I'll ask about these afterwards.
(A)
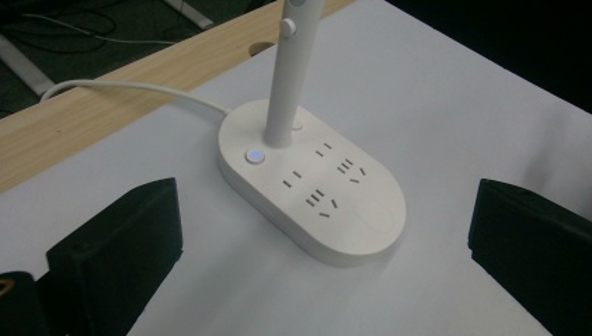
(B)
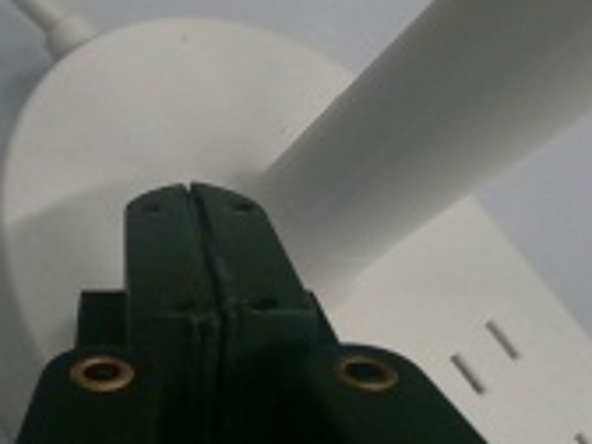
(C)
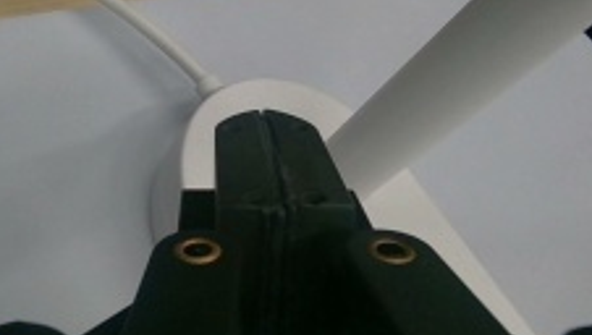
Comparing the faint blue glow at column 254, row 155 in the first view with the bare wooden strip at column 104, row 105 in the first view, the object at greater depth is the bare wooden strip.
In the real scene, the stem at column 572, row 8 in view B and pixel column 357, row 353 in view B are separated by 4.0 cm, point to point.
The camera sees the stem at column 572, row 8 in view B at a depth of 8.3 cm.
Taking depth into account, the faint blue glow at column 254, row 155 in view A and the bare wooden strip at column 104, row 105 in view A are 18.9 cm apart.
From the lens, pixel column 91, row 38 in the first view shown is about 133.7 cm away.
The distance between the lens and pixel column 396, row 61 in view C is 32.8 cm.
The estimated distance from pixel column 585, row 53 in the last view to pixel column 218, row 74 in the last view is 33.9 cm.
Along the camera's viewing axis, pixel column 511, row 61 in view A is 60.4 cm out.
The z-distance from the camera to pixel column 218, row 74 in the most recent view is 24.9 cm.
